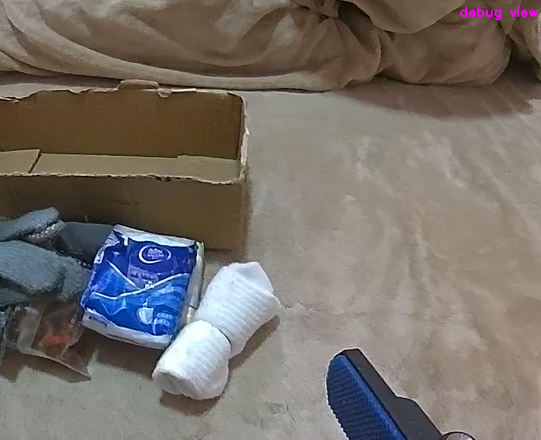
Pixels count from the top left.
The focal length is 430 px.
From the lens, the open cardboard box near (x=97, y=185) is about 0.263m away.
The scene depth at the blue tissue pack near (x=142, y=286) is 0.238m.
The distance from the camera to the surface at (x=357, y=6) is 0.480m.
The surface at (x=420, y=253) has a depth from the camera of 0.339m.
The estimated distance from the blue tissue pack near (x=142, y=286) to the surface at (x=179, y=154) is 0.179m.
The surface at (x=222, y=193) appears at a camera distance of 0.274m.
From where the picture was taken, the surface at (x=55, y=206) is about 0.275m away.
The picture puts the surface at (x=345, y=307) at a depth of 0.297m.
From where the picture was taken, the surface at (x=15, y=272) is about 0.216m away.
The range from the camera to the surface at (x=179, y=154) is 0.386m.
